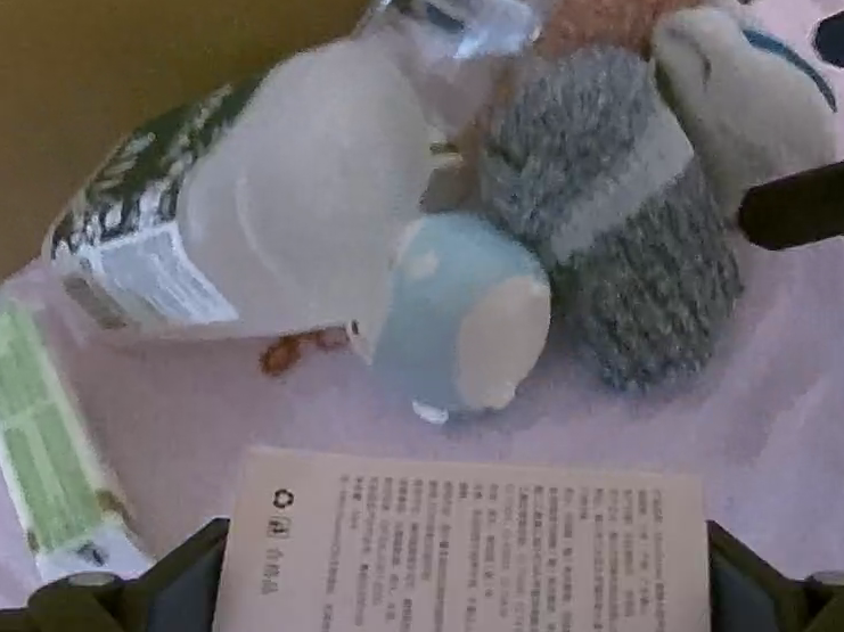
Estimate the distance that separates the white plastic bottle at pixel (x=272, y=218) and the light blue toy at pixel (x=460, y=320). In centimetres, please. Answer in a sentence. Measured point to point, the white plastic bottle at pixel (x=272, y=218) and the light blue toy at pixel (x=460, y=320) are 4.5 cm apart.
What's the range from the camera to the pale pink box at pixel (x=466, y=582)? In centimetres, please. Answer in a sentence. The pale pink box at pixel (x=466, y=582) has a depth from the camera of 12.6 cm.
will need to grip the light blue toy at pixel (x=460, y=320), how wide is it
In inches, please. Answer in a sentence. The width across the light blue toy at pixel (x=460, y=320) works out to 1.5 in.
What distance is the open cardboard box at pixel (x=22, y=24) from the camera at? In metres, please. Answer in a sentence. The z-distance from the camera to the open cardboard box at pixel (x=22, y=24) is 0.177 m.
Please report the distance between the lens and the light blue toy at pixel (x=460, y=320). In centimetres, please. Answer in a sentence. Measured from the camera, the light blue toy at pixel (x=460, y=320) is 18.1 cm away.
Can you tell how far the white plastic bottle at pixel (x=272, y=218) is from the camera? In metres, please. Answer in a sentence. Measured from the camera, the white plastic bottle at pixel (x=272, y=218) is 0.165 m away.
